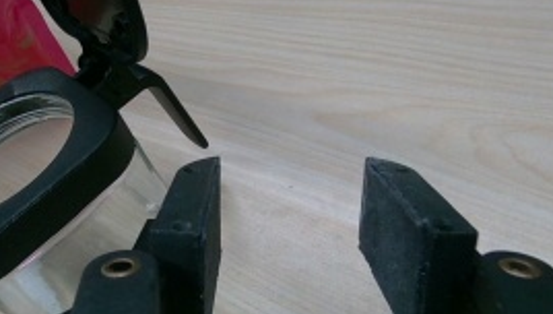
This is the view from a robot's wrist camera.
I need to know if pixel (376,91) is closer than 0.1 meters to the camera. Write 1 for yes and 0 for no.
0
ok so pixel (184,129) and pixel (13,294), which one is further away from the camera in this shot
Pixel (184,129), by depth.
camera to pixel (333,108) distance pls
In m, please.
It's about 0.241 meters away.
